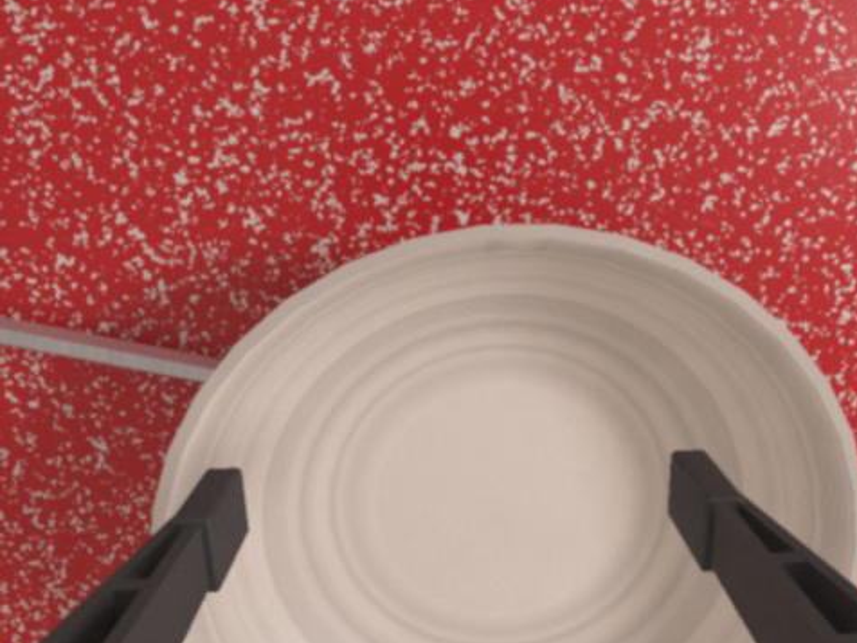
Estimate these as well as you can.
**What's the vertical misalignment between the gripper heading and the spot at pixel column 758, row 114, seen in the wrist cam?
a. up 6.3 centimeters
b. down 6.3 centimeters**
a

**The gripper needs to line up with the bowl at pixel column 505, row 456; what side-to-side move does that take in cm?**
right 1.5 centimeters

**The driver bit is to the right of the end effector, true?
a. Yes
b. No**
b

**Moving forward 15 centimeters along where it's aimed, does the hand stay short of the bowl?
a. No
b. Yes**
a

**Is the spot at pixel column 627, row 476 left or right of the gripper, and by how much?
a. left 5.1 centimeters
b. right 5.1 centimeters**
b

**In the photo, does the spot at pixel column 758, row 114 appear to the left of the hand?
a. Yes
b. No**
b

